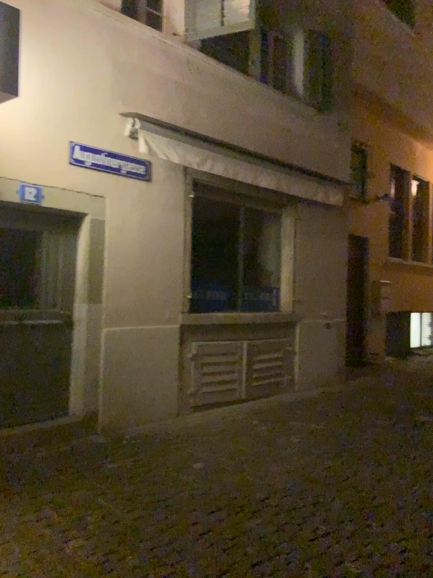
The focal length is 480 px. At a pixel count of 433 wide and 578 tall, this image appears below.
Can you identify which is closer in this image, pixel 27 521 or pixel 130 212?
pixel 27 521

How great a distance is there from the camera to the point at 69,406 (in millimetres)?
4547

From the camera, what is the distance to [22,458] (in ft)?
12.6

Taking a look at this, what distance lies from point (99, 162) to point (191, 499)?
10.2 ft

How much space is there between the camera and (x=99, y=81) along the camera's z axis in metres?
4.67

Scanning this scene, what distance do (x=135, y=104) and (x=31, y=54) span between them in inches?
44.3

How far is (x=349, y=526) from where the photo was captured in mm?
3111

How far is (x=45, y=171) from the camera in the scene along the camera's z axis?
4.29 metres

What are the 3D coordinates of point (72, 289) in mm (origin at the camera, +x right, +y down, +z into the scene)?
(-1354, 60, 4562)

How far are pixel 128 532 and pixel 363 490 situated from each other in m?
1.81

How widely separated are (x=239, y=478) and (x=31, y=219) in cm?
285

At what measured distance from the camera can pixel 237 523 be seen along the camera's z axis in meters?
3.07

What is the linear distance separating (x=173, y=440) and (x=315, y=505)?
60.4 inches

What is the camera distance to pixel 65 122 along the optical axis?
439cm

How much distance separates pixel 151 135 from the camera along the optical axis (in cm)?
487

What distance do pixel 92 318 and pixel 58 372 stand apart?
1.93 feet

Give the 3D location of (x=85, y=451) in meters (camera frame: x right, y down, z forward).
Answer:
(-1.09, 1.42, 4.06)

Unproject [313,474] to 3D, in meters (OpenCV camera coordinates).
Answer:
(0.79, 1.54, 3.90)

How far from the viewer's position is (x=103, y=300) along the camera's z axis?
15.6 ft
